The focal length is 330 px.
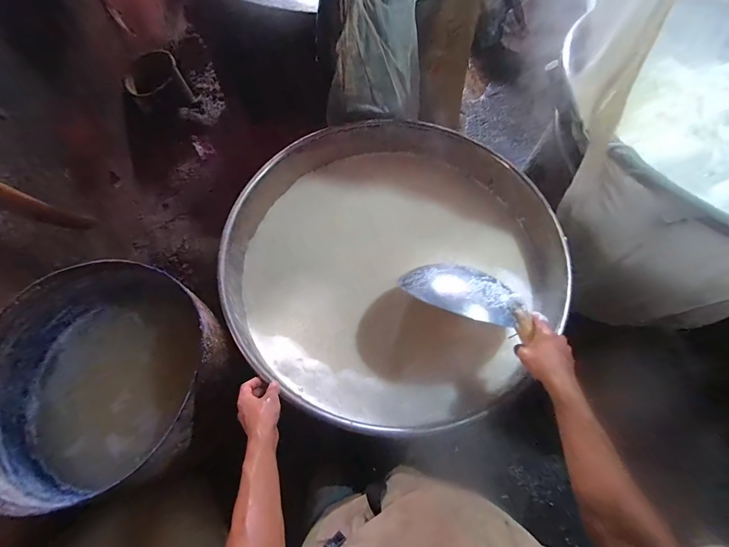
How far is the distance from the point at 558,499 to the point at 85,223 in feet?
5.540

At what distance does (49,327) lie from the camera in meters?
0.985

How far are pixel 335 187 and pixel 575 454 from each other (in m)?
0.849

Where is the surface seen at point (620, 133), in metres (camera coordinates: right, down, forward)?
(0.774, -0.424, 1.001)

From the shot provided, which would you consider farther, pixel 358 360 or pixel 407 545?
pixel 358 360

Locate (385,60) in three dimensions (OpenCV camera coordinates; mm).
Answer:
(51, -525, 815)

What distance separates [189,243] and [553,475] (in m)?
1.726

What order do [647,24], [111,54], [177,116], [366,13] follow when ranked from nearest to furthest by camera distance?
1. [647,24]
2. [366,13]
3. [111,54]
4. [177,116]

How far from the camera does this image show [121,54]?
1672mm

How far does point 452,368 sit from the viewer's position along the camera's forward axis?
0.742 meters

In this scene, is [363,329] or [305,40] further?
[305,40]

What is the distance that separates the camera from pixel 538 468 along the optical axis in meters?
0.545

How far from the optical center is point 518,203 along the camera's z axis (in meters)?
0.860

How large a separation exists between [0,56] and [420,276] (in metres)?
1.592

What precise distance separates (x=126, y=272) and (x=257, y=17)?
3.188 feet

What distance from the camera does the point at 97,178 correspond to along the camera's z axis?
1.457 m

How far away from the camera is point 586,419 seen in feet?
1.518

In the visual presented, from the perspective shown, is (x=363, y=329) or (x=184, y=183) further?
(x=184, y=183)

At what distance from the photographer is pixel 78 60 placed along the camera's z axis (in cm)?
143.6

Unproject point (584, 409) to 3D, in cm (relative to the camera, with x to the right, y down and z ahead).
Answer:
(31.2, 19.3, 47.1)

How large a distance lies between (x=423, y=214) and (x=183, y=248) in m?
1.268

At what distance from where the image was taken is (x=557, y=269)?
2.590 ft

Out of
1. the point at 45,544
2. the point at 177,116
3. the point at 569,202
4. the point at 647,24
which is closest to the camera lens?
the point at 647,24
